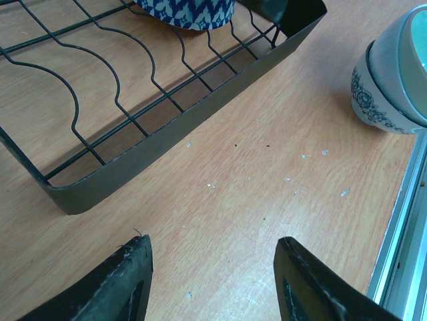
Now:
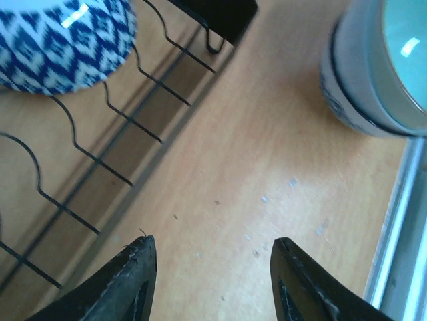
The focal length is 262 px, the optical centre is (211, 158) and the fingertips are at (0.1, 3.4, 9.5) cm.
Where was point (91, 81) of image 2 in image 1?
[202, 27]
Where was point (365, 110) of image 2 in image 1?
[391, 97]
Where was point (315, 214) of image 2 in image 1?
[341, 181]
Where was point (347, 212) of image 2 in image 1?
[365, 188]
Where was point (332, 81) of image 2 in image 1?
[366, 77]
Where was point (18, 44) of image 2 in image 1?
out of view
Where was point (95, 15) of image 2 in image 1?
out of view
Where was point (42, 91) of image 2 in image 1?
[169, 19]
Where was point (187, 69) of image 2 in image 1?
[243, 56]
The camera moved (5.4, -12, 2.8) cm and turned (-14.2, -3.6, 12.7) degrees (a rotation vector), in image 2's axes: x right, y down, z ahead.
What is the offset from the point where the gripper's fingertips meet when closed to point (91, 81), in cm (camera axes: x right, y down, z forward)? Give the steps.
Match in image 1: (202, 27)
Lens distortion: small
Without the rotation = (202, 27) rotated by (14.2, 3.6, -12.7) degrees = (177, -62)
Disparity in y = -62 - 81 = -143 px
Pixels from centre = -62 - 158 = -220 px
Depth = (focal length · move down - pixels from centre · move ahead) / disparity = (262 · (-12) - (-220) · 2.8) / (-143) = (-3144 - (-616)) / (-143) = -2528 / (-143) = 17.7 cm
Right of the camera = (x - centre x) · depth / focal length = (91 - 211) · 17.7 / 262 = -8.1 cm
Down from the camera = (y - centre y) · depth / focal length = (81 - 158) · 17.7 / 262 = -5.2 cm
Offset = (right, down, depth) - fingertips = (-8.1, -5.2, 17.7) - (0.1, 3.4, 9.5) = (-8.2, -8.6, 8.2) cm
If I closed now, would that point be between the fingertips? no
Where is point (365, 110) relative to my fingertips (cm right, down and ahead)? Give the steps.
Match in image 1: (391, 97)
Lens distortion: small
Without the rotation = (391, 97) rotated by (14.2, 3.6, -12.7) degrees = (411, -31)
Disparity in y = -31 - 110 = -141 px
Pixels from centre = -31 - 158 = -189 px
Depth = (focal length · move down - pixels from centre · move ahead) / disparity = (262 · (-12) - (-189) · 2.8) / (-141) = (-3144 - (-529.2)) / (-141) = -2614.8 / (-141) = 18.5 cm
Right of the camera ≈ 11.0 cm
Down from the camera ≈ -3.5 cm
Offset = (right, down, depth) - fingertips = (11.0, -3.5, 18.5) - (0.1, 3.4, 9.5) = (10.9, -6.9, 9.0) cm
If I closed now, would that point be between the fingertips? no
